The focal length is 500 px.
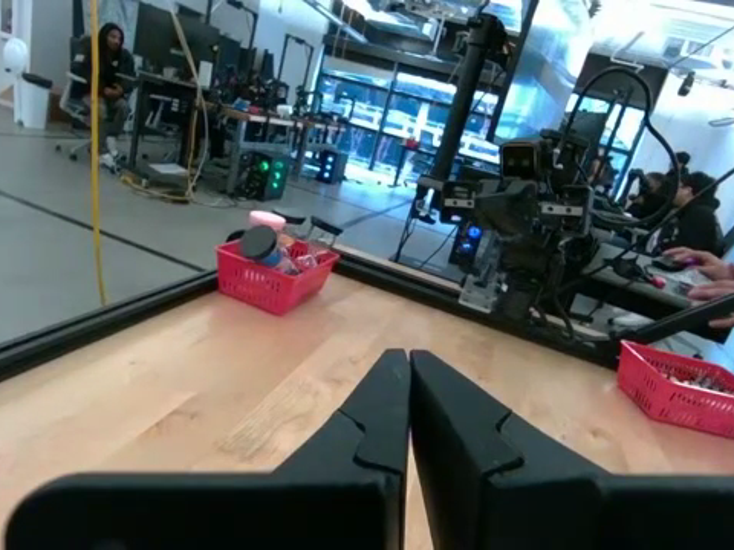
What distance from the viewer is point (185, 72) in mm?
4052

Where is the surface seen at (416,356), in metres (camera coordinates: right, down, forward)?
(0.010, 0.017, 0.104)

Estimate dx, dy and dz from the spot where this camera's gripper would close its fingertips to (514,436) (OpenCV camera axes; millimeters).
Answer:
(12, 2, -42)

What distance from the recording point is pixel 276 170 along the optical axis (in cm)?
447.8

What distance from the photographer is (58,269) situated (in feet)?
7.85

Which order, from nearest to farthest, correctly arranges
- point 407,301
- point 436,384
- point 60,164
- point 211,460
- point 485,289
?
point 436,384, point 211,460, point 407,301, point 485,289, point 60,164

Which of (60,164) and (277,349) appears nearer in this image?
(277,349)

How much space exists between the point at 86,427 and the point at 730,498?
377 millimetres

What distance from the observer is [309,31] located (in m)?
4.59

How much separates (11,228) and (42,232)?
0.15 meters

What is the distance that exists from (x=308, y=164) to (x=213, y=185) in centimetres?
92.8

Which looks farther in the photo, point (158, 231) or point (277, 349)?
point (158, 231)

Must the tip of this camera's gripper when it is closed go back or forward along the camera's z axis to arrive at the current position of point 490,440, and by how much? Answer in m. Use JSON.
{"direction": "back", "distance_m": 0.043}

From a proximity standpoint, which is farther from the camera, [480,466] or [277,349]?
[277,349]

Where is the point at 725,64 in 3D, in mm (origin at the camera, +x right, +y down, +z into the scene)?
(2894, -1698, 4018)

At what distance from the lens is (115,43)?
3851mm

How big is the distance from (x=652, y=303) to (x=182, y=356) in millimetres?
934

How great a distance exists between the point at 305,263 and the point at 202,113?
3.99 meters

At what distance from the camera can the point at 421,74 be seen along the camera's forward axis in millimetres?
4500

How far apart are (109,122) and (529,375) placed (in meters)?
4.42

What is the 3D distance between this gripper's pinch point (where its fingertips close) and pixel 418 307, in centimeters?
63.4

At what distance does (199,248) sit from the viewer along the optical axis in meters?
3.15

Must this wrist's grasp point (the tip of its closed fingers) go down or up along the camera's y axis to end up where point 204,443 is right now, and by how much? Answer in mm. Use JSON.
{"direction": "down", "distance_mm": 99}

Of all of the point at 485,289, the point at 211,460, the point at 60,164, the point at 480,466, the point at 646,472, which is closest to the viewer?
the point at 480,466

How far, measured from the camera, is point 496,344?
2.230 ft

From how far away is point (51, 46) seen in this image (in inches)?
175.34

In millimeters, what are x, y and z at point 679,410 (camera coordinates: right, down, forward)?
(365, 158, 577)
